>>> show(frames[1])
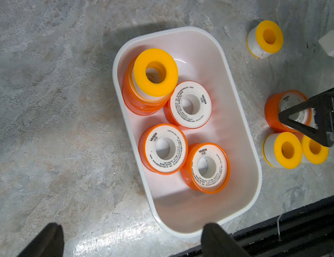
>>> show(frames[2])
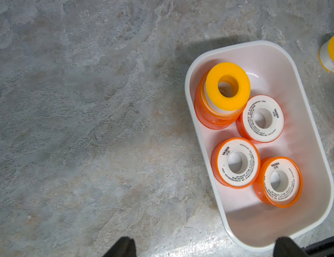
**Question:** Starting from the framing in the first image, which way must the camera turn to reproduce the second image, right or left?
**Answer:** left

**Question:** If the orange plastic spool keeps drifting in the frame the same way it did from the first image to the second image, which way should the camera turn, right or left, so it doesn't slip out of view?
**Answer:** right

